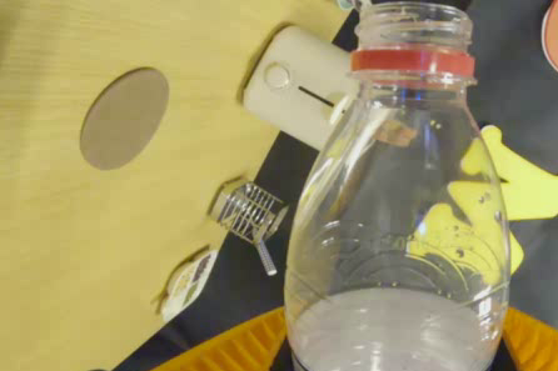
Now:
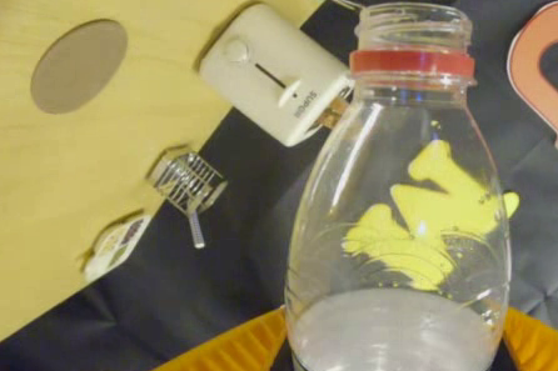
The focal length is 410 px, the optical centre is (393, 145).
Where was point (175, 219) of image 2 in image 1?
[244, 250]
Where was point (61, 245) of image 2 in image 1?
[134, 292]
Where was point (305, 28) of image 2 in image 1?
[337, 41]
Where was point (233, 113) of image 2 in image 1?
[282, 137]
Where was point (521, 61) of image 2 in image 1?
[555, 38]
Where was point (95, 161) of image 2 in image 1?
[158, 207]
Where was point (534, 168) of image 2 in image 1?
out of view
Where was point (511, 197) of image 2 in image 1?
out of view
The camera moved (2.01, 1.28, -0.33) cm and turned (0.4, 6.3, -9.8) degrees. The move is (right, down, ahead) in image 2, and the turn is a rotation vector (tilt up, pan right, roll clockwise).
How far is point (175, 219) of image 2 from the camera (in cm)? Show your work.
Match in image 1: (244, 250)
Lens distortion: too large to triangulate
Depth by eye ≈ 81.6 cm
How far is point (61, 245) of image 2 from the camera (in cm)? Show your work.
Match in image 1: (134, 292)
Lens distortion: too large to triangulate
Depth by eye ≈ 44.9 cm
